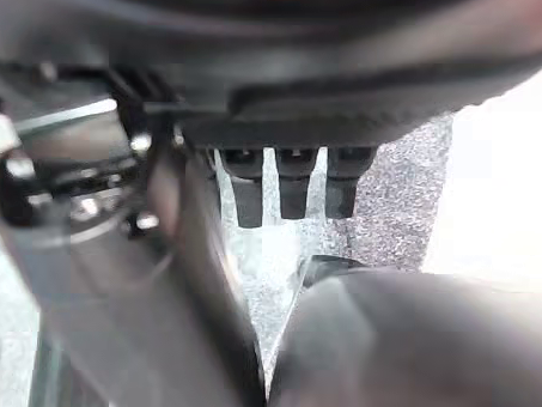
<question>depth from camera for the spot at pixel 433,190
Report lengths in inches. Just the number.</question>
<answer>22.0</answer>
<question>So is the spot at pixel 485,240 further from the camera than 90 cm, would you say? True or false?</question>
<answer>False.</answer>
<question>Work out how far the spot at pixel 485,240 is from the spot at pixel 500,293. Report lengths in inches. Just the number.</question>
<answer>21.0</answer>
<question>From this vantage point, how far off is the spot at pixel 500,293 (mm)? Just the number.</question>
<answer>85</answer>
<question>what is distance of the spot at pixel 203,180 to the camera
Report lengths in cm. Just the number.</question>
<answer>6.6</answer>
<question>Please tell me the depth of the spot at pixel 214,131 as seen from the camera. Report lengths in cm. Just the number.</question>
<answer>6.7</answer>
